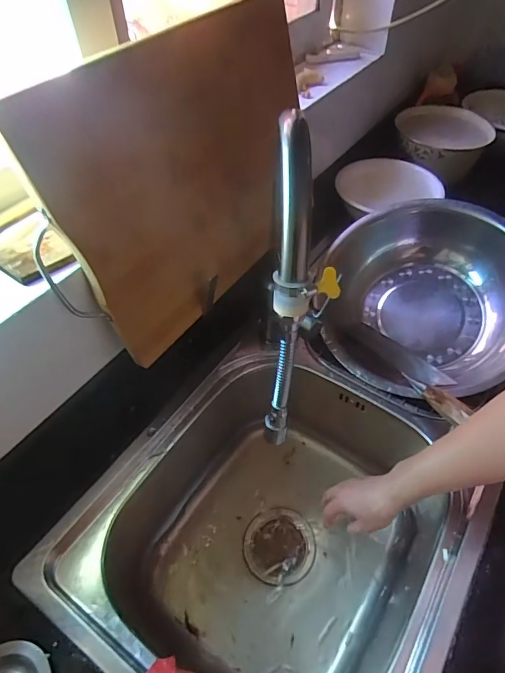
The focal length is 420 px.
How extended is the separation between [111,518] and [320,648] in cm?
32.5

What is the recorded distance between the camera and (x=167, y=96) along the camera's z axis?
1.423 ft

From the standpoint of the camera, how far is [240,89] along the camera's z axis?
525 mm

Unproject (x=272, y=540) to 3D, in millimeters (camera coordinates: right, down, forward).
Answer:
(31, 312, 631)

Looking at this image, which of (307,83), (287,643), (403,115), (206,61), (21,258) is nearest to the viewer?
(21,258)

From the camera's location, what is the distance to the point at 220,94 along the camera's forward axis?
49.5 cm

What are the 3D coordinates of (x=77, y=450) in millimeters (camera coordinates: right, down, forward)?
(-216, 142, 522)

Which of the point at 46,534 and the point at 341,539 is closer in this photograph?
the point at 46,534

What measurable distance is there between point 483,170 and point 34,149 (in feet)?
3.374

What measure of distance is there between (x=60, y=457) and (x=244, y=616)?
33.2 centimetres

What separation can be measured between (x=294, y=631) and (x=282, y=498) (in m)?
0.179

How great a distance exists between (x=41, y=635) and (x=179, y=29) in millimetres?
596

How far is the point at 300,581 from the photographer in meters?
0.597

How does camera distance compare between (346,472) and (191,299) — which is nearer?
(191,299)

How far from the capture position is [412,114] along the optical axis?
1.166 meters

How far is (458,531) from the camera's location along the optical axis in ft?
1.567

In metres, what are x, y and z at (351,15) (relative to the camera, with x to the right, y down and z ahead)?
(0.213, -0.683, 0.914)

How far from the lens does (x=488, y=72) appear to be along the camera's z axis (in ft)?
3.746

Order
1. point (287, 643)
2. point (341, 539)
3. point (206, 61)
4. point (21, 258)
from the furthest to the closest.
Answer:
point (341, 539), point (287, 643), point (206, 61), point (21, 258)

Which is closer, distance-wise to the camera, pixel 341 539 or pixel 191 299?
pixel 191 299

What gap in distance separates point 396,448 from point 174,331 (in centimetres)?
40.4

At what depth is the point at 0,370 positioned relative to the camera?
0.414m

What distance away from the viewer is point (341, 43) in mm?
859
